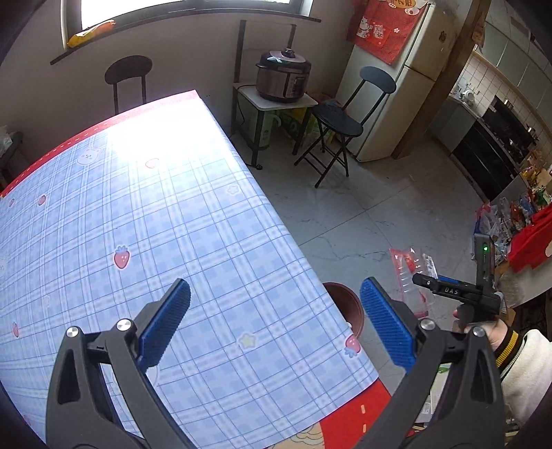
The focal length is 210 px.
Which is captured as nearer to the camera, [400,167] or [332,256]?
[332,256]

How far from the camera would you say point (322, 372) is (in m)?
0.18

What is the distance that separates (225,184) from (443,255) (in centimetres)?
167.3

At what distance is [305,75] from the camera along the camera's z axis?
0.89 metres

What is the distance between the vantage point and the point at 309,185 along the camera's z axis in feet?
4.32

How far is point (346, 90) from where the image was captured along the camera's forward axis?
4.283 ft

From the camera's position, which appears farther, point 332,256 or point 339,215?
point 339,215

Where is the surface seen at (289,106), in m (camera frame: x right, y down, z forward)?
(0.071, -0.617, 1.024)

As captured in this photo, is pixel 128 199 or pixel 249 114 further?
pixel 249 114

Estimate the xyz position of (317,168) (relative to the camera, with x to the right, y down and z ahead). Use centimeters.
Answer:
(28.5, -36.4, 140.9)

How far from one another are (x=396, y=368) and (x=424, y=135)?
9.155 ft

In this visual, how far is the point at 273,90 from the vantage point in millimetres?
948

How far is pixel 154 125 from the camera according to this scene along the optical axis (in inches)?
13.37

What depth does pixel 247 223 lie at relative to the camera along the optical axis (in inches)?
10.26

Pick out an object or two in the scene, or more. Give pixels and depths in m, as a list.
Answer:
- fridge (407,99): 1.054 m
- brown trash bin (347,307): 0.749 m
- pressure cooker (285,74): 0.851 m
- folding chair (342,127): 0.986 m
- blue checked tablecloth (145,224): 0.237 m

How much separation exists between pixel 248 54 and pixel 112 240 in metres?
1.28

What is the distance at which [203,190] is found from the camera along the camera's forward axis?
0.28m

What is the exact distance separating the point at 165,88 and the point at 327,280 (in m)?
1.37
